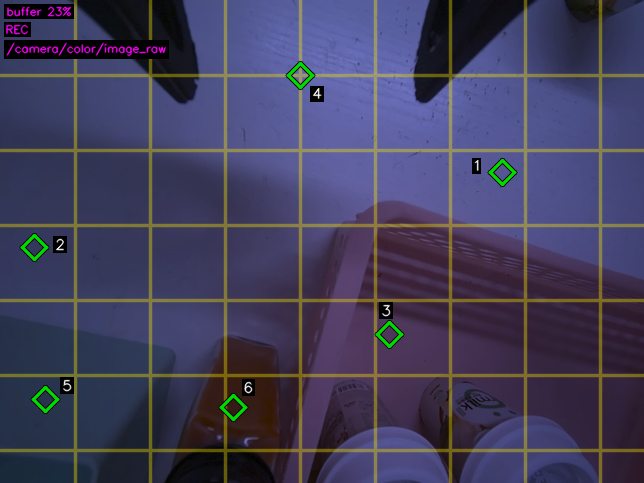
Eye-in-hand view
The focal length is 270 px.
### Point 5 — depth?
That's 4.6 inches.

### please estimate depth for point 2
It's 6.5 inches away.

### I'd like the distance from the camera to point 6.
It's roughly 4.8 inches from the lens.

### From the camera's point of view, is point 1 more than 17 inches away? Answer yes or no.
No

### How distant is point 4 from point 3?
Roughly 7.2 inches in a straight line.

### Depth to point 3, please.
Depth: 8.1 inches.

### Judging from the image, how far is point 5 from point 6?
That's roughly 3.4 inches.

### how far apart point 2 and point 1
They're about 12.9 inches apart.

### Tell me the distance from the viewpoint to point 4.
7.1 inches, roughly.

